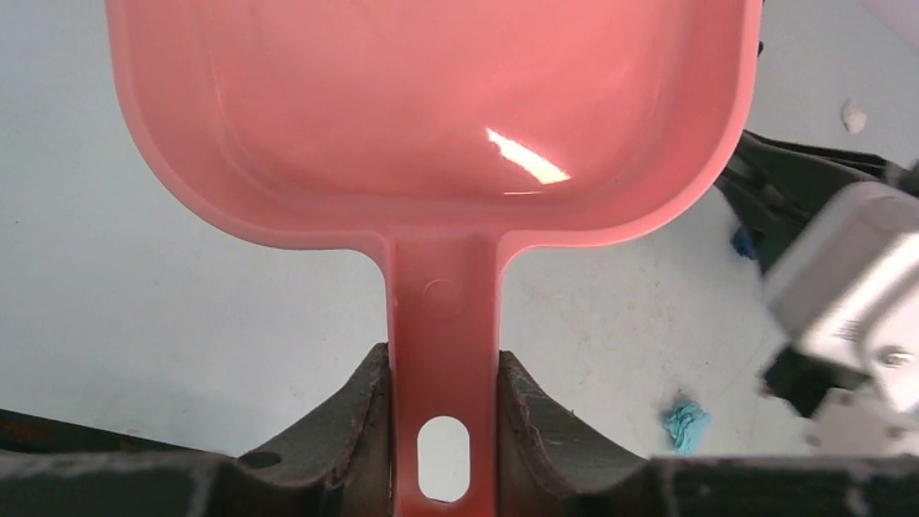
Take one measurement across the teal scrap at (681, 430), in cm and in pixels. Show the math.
Physical span ≈ 4.3 cm
Opposite edges: (674, 446), (696, 403)
Span in the image = sqrt((696 - 674)^2 + (446 - 403)^2) = 48 px
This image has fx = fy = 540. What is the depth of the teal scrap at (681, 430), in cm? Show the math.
Depth = focal length * physical span / span in the image = 540 * 4.3 / 48 = 48.4 cm
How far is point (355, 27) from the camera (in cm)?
13.5
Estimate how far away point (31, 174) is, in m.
0.291
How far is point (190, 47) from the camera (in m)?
0.129
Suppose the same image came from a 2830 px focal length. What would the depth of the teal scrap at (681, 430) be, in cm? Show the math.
Depth = focal length * physical span / span in the image = 2830 * 4.3 / 48 = 253.5 cm
